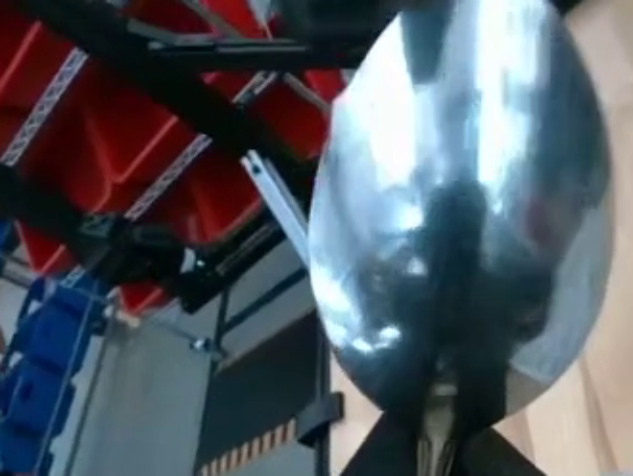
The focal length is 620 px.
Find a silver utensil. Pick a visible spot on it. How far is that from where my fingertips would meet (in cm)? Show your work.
Where the fingertips would meet: pixel (428, 436), depth ≈ 10.9 cm
Silver utensil: pixel (463, 229), depth ≈ 7.4 cm
Ahead = object depth - fingertip depth = 7.4 - 10.9 = -3.5 cm
Right of the fingertips ≈ 0.1 cm
Down from the fingertips ≈ -3.0 cm
Straight-line distance = √(ahead² + right² + down²) = √((-3.5)² + 0.1² + (-3.0)²) = 4.6 cm
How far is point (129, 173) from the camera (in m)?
1.727
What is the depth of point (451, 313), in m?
0.077
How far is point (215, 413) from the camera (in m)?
2.467
